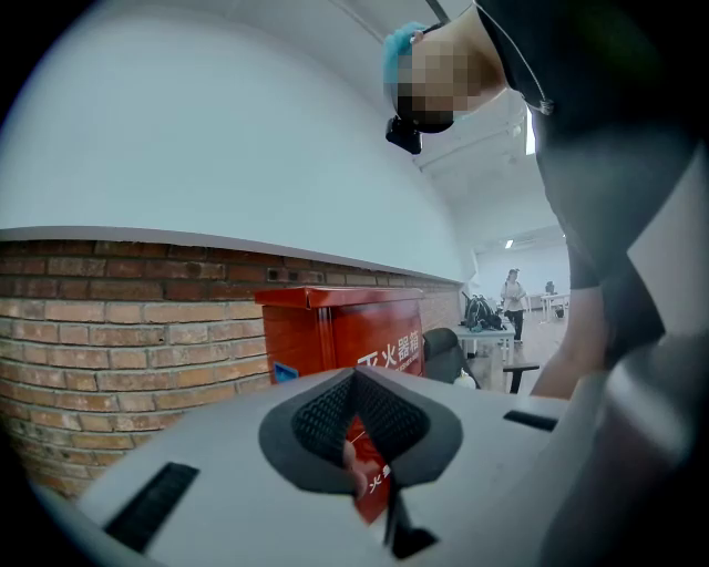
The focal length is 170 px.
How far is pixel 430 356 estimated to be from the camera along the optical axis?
981mm

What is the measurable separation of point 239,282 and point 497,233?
350.5 centimetres

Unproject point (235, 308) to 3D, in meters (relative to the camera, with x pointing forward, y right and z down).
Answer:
(0.428, -0.347, 0.072)

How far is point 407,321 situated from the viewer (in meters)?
0.339

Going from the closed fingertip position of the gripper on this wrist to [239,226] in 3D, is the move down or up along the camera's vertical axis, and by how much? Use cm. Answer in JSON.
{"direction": "up", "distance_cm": 19.2}

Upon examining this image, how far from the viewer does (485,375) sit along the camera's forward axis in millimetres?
1941

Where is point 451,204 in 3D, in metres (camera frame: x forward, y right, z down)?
(2.804, 1.878, -1.543)

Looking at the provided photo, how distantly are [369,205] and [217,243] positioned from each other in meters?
0.662

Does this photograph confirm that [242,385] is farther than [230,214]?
Yes

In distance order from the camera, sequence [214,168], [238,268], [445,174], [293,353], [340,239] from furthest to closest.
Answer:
[445,174] > [340,239] > [238,268] > [214,168] > [293,353]

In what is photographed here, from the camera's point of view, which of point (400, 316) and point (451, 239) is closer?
point (400, 316)

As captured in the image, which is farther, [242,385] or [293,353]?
[242,385]

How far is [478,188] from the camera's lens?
241.6 centimetres

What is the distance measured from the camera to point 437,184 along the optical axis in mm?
2334

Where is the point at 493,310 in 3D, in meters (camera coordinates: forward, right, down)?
(1.845, 1.853, 0.357)

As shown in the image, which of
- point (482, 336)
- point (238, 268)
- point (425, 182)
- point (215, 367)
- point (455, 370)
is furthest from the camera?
point (425, 182)

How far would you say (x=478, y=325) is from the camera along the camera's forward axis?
183.0cm

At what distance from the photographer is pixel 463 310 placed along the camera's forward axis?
2665mm

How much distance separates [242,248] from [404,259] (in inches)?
32.74

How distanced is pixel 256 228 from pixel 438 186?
9.653ft

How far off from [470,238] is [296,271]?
126.80 inches

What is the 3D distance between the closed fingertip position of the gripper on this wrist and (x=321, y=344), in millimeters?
86

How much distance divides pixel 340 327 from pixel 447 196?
11.348 feet

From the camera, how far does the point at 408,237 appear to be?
1.058m

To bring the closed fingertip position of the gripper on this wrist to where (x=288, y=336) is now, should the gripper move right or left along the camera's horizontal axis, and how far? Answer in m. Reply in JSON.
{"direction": "left", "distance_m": 0.099}

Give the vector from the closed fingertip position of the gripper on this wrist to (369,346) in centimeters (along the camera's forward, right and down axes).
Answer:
(12.8, 1.4, 3.9)

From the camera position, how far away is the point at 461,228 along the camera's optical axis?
2.739 m
